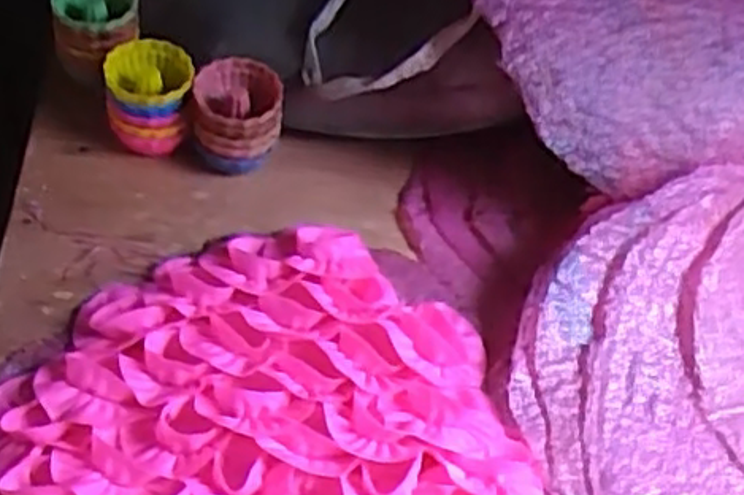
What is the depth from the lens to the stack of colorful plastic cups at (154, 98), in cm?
70.6
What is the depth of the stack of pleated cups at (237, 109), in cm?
70.5
